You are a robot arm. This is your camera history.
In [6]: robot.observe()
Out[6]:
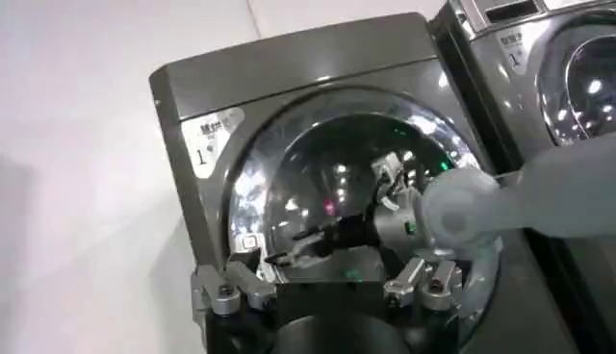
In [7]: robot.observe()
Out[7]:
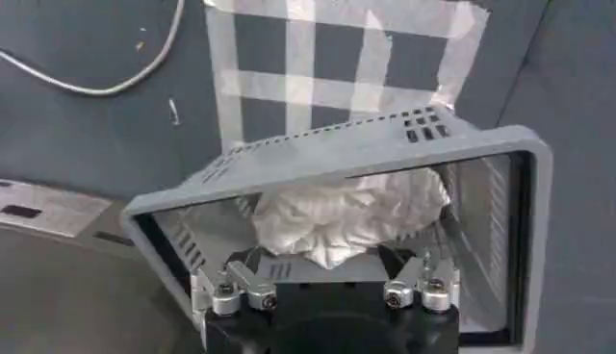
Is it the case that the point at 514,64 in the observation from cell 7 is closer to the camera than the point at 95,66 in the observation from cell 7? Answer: Yep
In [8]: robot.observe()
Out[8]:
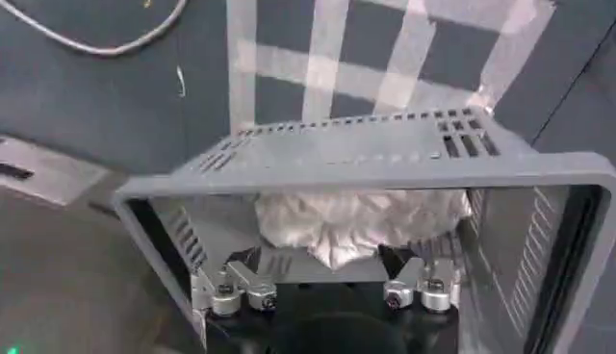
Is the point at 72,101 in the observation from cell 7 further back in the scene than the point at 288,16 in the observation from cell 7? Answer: Yep
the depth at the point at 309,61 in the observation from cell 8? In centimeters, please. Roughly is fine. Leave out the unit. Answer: 35
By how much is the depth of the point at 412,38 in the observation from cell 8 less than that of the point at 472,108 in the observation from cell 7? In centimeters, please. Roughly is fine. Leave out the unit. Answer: 8
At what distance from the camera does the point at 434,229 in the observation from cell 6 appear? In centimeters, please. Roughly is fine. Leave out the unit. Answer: 40
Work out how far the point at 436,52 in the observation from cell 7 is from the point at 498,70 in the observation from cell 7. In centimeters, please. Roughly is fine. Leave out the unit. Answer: 8
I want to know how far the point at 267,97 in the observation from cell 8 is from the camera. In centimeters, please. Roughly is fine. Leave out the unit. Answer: 38
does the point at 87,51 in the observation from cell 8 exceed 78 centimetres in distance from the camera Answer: Nope
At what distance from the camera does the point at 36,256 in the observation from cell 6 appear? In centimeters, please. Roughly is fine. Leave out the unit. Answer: 123
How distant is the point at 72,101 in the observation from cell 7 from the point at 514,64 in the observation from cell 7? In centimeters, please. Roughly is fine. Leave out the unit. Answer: 60
